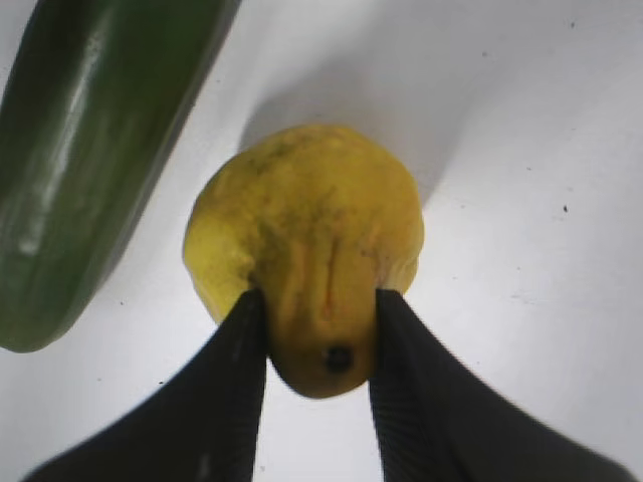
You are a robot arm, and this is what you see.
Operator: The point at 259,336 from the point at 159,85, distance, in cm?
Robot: 8.4
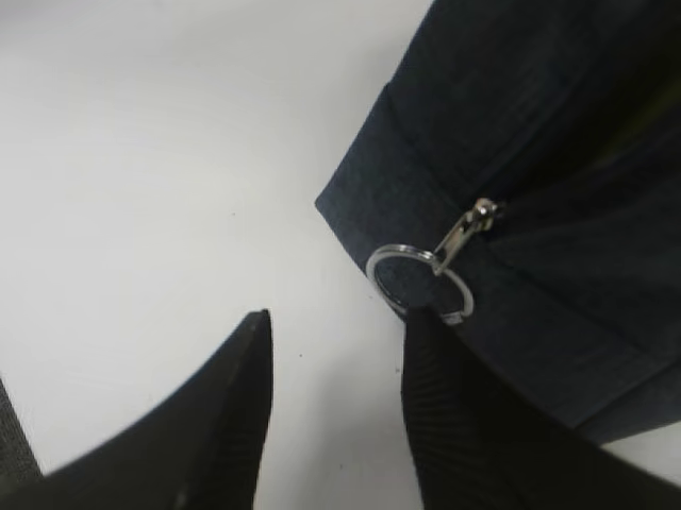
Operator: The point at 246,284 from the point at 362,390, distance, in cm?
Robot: 6.9
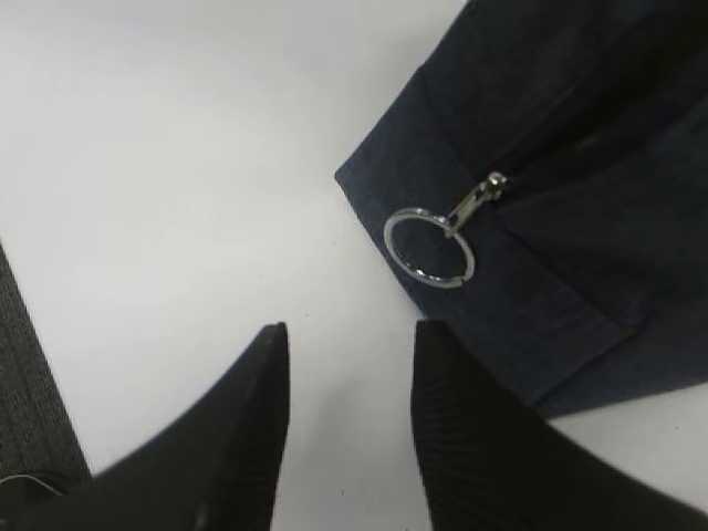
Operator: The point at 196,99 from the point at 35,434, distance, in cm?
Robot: 84.9
